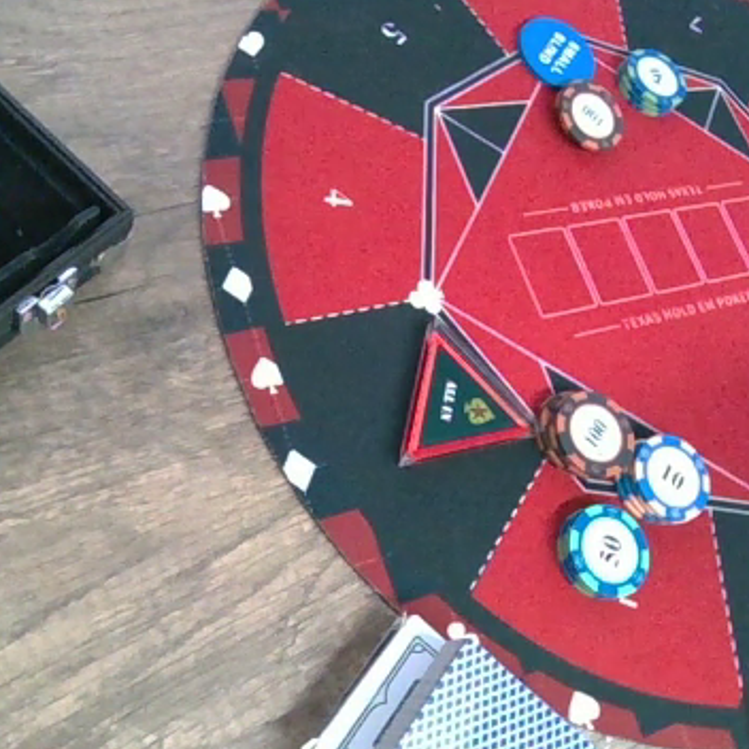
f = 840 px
1. Would you need to add to the blue disc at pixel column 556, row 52's x-coordinate to reach the centre's x? Return JSON.
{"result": "no"}
2. Does the blue disc lie within pixel columns width / 2 to width? Return JSON.
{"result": "yes"}
3. When laying out callouts, which side of the triangle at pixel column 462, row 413, right or left, is farther from the gripper? Return JSON.
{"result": "right"}
